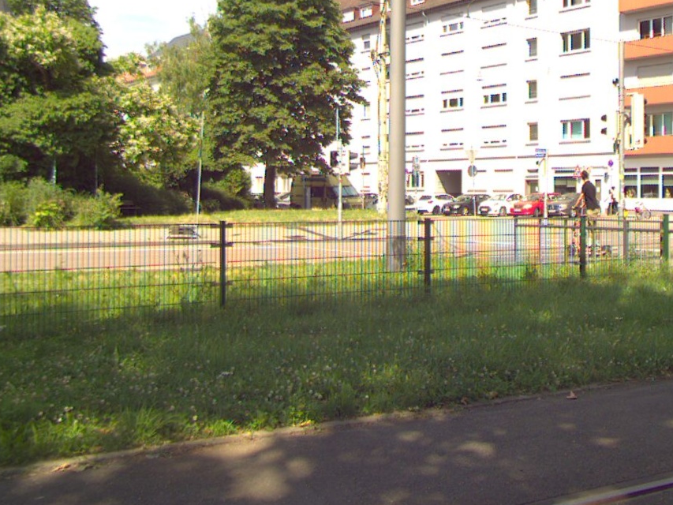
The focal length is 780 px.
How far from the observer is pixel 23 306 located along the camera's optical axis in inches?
357

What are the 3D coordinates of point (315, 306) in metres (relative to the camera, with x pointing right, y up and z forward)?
(-0.22, -0.55, 8.57)

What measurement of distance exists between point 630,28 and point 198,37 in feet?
96.4

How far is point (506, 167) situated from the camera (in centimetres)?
5511

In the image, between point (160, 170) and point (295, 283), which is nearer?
point (295, 283)

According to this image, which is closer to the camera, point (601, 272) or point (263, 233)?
point (601, 272)

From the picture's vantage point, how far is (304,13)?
41927 millimetres

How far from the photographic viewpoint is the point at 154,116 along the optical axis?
106 feet

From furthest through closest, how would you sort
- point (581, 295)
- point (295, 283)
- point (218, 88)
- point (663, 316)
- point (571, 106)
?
point (571, 106), point (218, 88), point (295, 283), point (581, 295), point (663, 316)

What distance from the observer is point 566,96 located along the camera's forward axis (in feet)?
166

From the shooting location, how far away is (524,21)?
52.9 m

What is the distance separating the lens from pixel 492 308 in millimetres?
8284

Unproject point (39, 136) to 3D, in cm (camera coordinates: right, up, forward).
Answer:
(-1167, 443, 3126)

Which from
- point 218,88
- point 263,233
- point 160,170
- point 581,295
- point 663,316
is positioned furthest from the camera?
point 218,88

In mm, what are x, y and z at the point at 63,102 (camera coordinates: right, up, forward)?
(-10462, 5574, 30294)

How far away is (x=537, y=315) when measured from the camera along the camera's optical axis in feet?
26.1

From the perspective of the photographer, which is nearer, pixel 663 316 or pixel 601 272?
pixel 663 316

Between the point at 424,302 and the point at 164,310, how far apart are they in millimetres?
2854

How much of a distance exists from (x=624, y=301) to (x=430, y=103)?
5344 cm

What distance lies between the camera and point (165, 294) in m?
9.66

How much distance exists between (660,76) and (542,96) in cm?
869

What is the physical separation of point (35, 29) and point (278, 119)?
16.5m

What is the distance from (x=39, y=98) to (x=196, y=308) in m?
25.2
